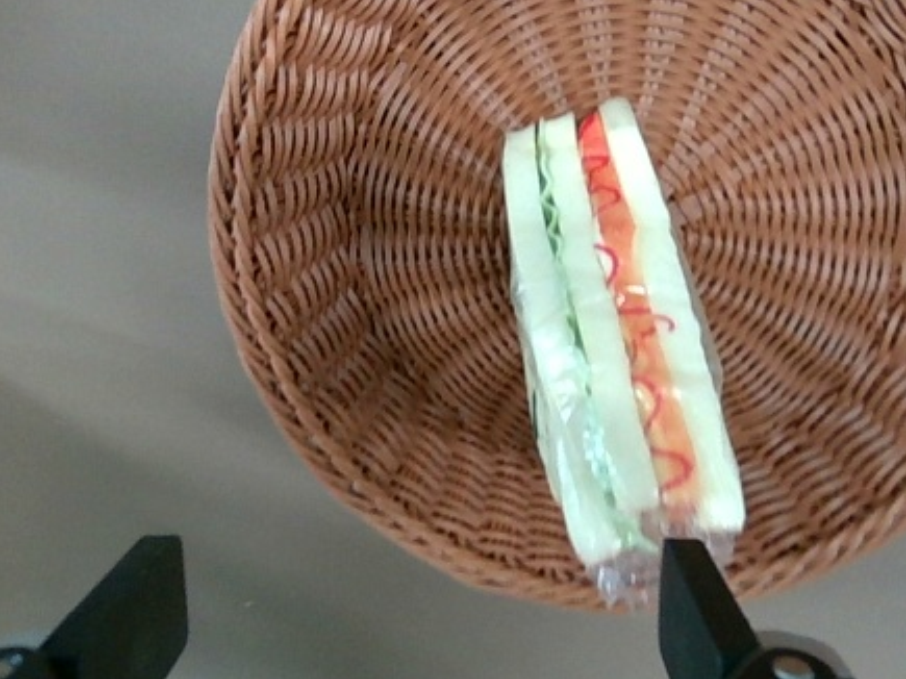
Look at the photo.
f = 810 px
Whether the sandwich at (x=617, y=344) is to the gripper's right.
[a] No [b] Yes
[b]
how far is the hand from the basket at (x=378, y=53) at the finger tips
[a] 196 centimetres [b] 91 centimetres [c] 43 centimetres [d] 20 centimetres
[d]
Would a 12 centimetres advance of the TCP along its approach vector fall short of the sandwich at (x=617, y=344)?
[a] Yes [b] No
[b]
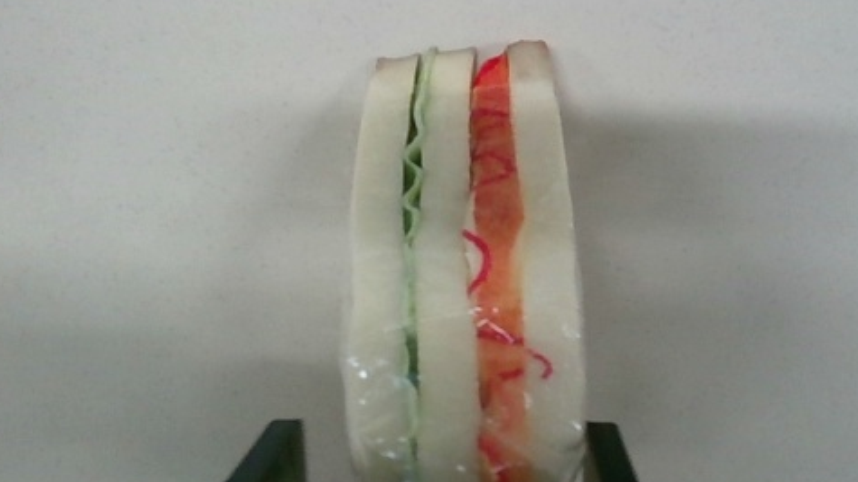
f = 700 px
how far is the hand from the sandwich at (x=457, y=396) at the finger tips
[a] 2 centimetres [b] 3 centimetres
[b]
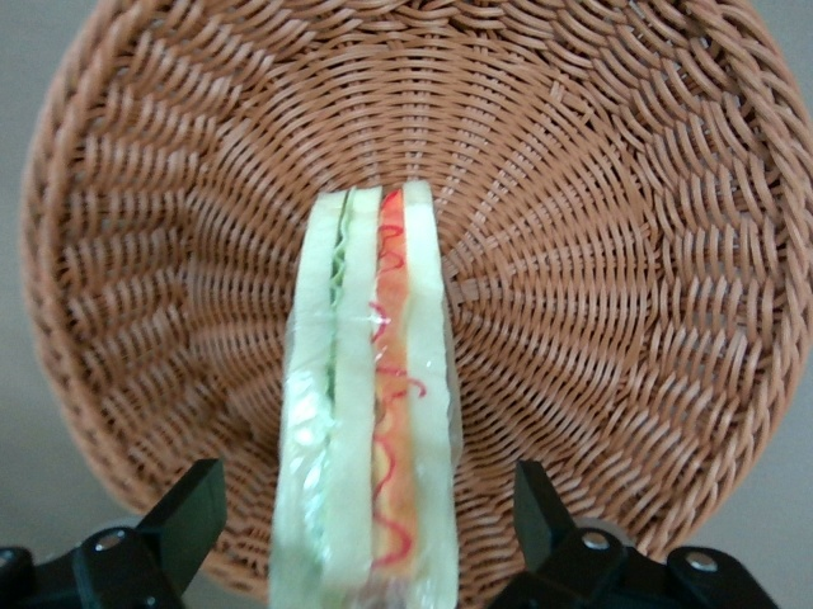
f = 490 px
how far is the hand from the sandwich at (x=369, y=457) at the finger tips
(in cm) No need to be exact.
3 centimetres
